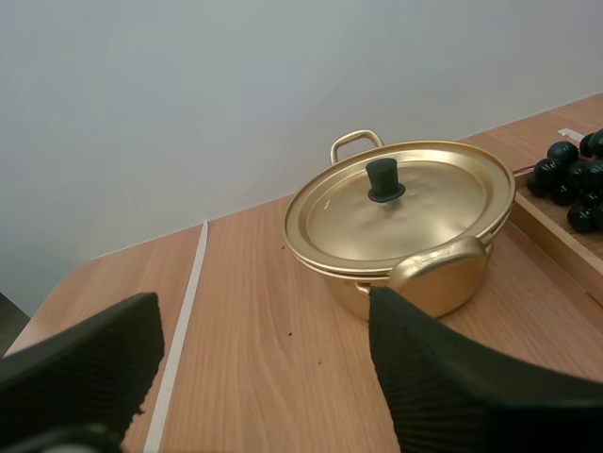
Compared with pixel (202,438), pixel (203,45) is farther from the lens by 14.9 cm.
Pixel (44,353) sits 7.5 cm from the camera.
distance from the lidded pot @ (400,222) to pixel (405,386) is roughly 17.1 cm
